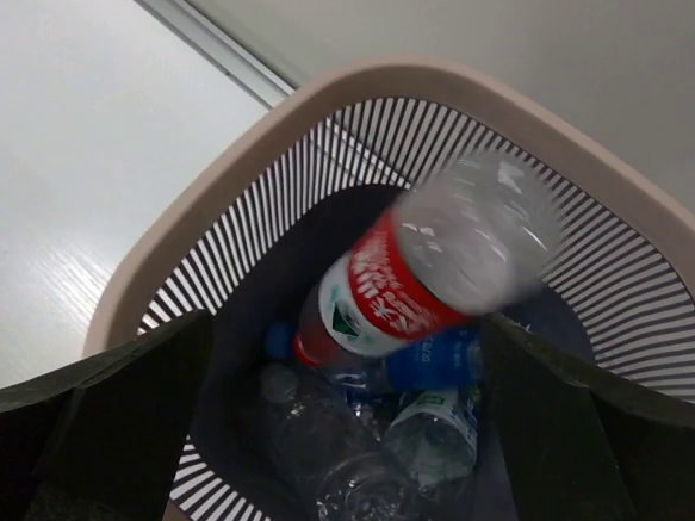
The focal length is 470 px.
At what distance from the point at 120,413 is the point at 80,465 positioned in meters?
0.014

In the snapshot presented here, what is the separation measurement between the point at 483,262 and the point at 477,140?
95 mm

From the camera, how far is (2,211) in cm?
48.2

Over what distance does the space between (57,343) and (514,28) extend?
18.79 inches

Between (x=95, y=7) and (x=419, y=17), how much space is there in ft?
1.451

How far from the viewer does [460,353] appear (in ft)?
1.070

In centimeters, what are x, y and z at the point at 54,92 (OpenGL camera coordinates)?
(-33.4, 19.2, -53.9)

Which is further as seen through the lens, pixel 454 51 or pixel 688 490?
pixel 454 51

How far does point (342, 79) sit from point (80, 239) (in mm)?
380

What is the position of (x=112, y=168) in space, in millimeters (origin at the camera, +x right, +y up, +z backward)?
(-256, 100, -515)

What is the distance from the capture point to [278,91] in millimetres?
582

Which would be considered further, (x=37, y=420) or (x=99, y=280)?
(x=99, y=280)

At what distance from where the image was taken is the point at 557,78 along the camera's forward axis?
337 mm

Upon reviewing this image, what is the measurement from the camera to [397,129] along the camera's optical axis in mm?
264

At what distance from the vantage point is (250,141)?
0.665ft

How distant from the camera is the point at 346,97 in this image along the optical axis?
9.10 inches

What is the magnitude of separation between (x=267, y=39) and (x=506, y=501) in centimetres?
53.5

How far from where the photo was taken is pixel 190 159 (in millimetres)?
532

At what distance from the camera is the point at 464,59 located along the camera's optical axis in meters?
0.383

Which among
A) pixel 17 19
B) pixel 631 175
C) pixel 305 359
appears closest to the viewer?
pixel 631 175

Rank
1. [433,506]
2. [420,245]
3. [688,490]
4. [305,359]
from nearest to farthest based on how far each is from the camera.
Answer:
[688,490], [420,245], [433,506], [305,359]

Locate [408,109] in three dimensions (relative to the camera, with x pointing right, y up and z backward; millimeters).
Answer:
(33, 82, -254)

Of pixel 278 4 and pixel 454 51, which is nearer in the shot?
pixel 454 51
